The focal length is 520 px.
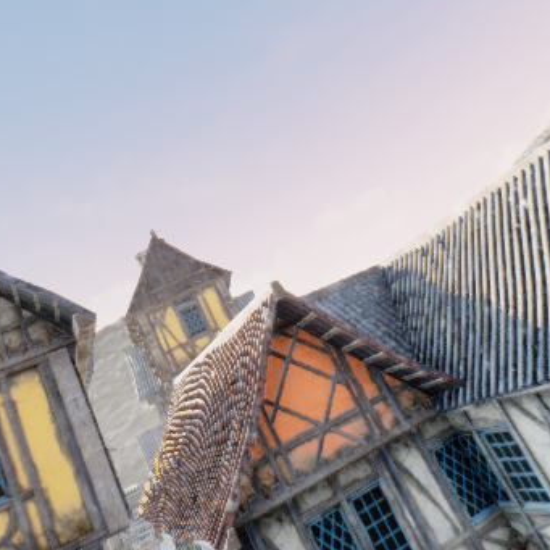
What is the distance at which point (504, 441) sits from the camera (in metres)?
9.47

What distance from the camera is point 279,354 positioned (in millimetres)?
9085

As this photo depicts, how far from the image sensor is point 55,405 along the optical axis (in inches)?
322

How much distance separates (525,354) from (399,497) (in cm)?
328

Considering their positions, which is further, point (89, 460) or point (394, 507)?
point (394, 507)

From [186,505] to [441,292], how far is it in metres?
6.39

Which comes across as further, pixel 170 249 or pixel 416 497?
pixel 170 249

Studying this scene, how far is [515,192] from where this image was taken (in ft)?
31.7

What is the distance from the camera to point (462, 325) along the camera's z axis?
1003 centimetres

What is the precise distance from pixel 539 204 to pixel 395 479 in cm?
515

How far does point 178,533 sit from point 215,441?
1705mm

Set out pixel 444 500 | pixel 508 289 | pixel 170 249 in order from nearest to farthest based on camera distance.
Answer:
1. pixel 508 289
2. pixel 444 500
3. pixel 170 249

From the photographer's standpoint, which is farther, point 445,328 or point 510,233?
point 445,328

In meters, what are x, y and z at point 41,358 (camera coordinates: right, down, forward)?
(-4.00, 1.44, 8.32)

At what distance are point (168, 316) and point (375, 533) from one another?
555 inches

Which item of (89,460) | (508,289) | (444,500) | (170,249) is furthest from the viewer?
(170,249)

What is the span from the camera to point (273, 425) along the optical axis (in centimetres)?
864

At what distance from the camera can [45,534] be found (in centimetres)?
757

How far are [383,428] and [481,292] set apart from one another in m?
2.91

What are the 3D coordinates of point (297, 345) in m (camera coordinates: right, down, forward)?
(0.31, 1.22, 9.31)

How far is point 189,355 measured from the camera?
21317mm

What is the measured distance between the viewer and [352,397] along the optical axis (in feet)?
30.5

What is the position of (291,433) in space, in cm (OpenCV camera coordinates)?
(17, 255, 871)
